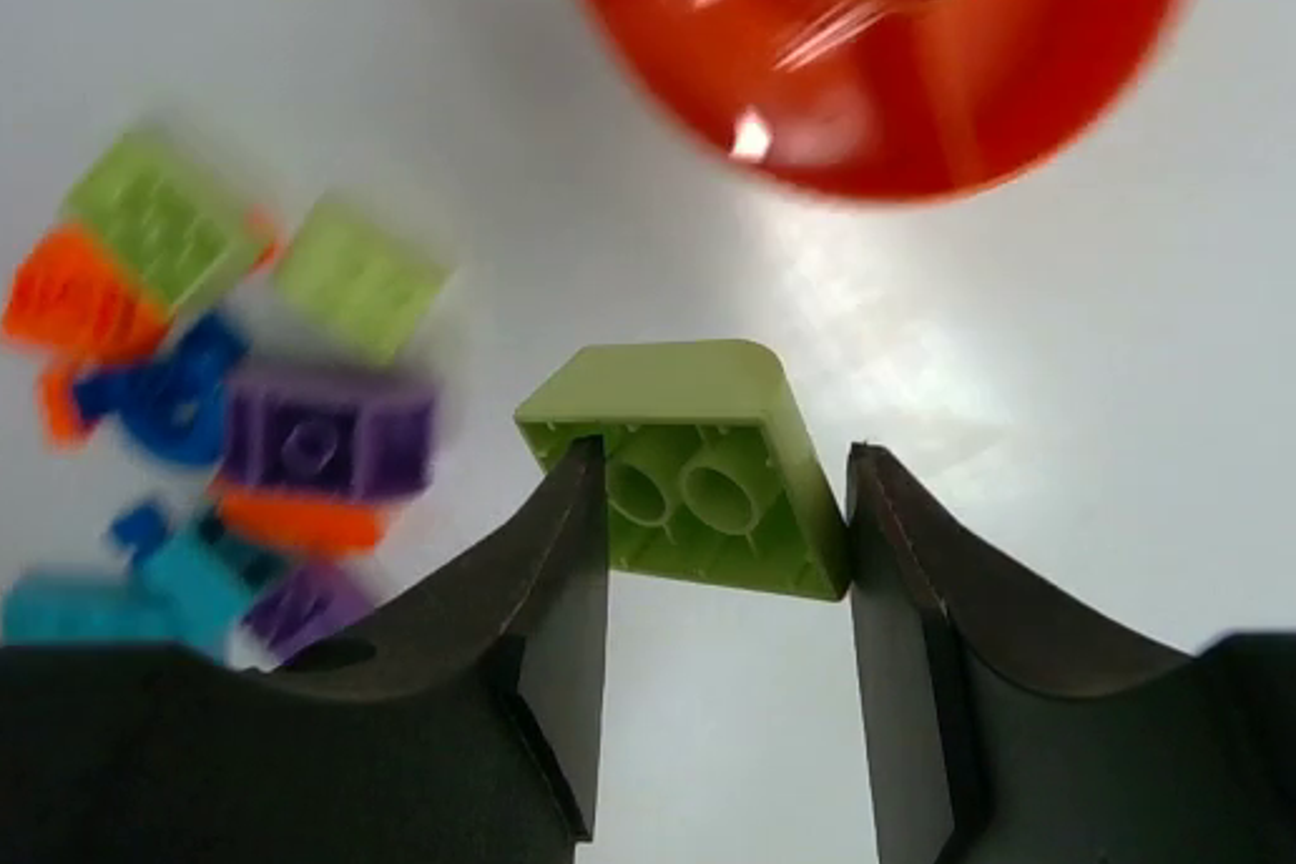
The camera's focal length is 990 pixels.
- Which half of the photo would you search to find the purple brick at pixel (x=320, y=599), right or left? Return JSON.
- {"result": "left"}
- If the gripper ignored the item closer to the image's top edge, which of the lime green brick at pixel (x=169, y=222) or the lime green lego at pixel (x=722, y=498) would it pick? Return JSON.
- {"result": "the lime green lego"}
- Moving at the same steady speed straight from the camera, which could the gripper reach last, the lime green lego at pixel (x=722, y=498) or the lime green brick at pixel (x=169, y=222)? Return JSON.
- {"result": "the lime green brick"}
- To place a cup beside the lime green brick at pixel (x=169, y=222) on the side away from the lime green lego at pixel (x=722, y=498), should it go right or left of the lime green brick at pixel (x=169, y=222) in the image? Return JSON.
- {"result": "left"}
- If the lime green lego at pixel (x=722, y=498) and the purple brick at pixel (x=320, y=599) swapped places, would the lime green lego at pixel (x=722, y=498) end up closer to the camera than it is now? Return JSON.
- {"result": "no"}
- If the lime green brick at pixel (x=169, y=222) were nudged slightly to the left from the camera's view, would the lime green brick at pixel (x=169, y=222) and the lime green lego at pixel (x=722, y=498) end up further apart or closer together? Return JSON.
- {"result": "further apart"}
